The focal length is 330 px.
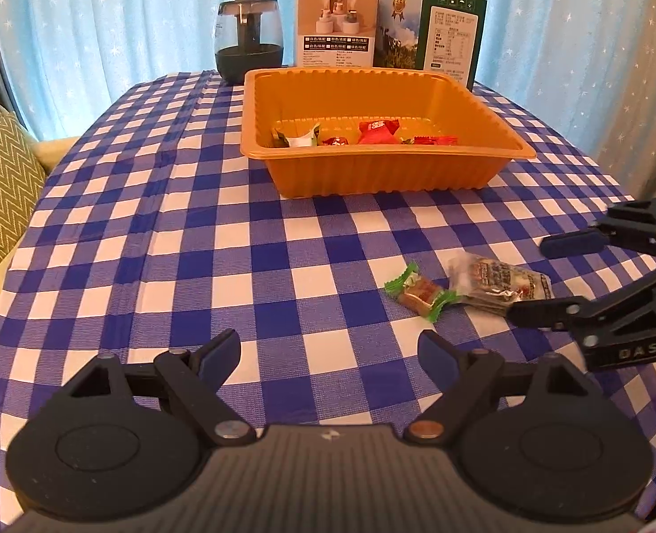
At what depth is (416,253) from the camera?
25.2cm

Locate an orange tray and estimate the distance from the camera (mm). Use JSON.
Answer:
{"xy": [383, 175], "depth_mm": 277}

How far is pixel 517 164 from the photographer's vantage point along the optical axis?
1.211 ft

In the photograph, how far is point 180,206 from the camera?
0.28 metres

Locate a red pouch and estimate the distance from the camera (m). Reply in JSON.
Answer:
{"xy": [379, 131], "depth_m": 0.322}

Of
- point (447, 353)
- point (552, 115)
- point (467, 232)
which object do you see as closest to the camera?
point (447, 353)

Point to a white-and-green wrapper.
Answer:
(302, 141)

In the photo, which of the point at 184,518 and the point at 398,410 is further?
the point at 398,410

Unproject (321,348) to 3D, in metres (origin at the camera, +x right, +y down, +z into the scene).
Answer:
(-0.004, 0.049, 0.196)

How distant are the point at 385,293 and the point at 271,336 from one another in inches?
3.23

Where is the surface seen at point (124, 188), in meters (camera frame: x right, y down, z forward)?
(-0.213, -0.080, 0.294)

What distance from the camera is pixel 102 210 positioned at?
27.0cm

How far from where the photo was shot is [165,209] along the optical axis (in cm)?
27.4

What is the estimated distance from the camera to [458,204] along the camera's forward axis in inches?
11.78

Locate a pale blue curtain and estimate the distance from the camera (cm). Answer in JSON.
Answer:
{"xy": [116, 26], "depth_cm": 61.0}

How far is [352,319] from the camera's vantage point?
0.21 meters

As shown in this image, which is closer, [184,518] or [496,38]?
[184,518]

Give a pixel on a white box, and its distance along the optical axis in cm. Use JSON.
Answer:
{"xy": [336, 26], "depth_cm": 44.3}

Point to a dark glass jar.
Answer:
(250, 39)

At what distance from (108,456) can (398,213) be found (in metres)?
0.27

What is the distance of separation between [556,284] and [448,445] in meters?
0.25

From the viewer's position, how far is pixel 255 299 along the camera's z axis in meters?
0.22

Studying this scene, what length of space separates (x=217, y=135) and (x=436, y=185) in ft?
0.84
